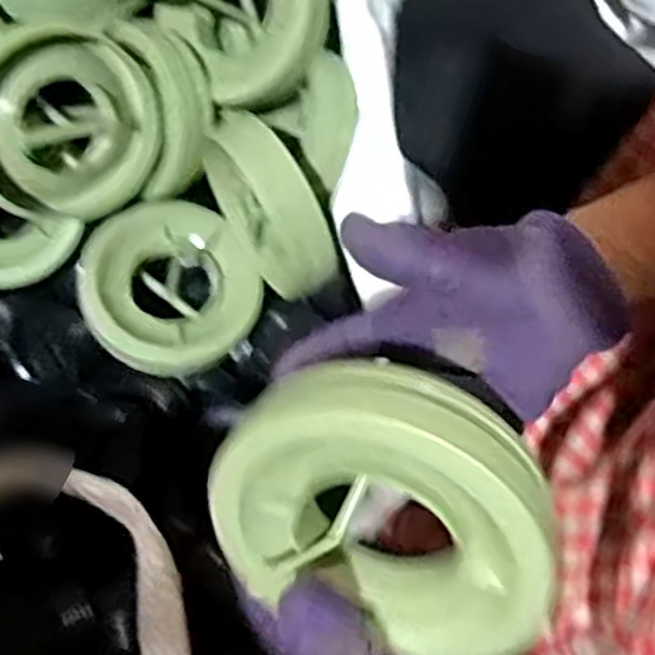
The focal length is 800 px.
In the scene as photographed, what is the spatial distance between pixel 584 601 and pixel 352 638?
129 millimetres

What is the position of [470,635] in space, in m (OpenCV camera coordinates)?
(0.058, 0.123, 0.334)

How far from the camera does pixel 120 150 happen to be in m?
0.580

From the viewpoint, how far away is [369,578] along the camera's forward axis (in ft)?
1.141

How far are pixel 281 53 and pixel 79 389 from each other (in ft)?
0.961

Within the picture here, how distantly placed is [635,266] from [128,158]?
39.5 cm

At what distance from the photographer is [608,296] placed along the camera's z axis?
344 mm

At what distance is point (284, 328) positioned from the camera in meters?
0.630

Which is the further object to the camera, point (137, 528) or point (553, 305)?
point (137, 528)

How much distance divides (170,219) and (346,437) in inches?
15.24

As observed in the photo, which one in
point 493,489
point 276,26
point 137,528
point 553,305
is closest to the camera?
point 493,489

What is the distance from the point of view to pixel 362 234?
12.72 inches

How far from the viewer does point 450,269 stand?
32.6 centimetres

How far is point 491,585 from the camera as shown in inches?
12.16

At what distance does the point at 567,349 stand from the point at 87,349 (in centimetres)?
40.4

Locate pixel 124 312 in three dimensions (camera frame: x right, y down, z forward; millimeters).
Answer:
(-150, -13, 603)

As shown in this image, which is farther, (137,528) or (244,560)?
(137,528)

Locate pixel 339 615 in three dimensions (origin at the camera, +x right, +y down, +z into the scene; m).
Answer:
(0.005, 0.113, 0.328)

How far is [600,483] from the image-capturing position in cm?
38.8

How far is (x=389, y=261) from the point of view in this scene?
1.059 ft

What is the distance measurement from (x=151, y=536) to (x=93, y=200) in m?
0.250

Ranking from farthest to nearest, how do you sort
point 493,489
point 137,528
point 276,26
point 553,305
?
point 276,26 → point 137,528 → point 553,305 → point 493,489
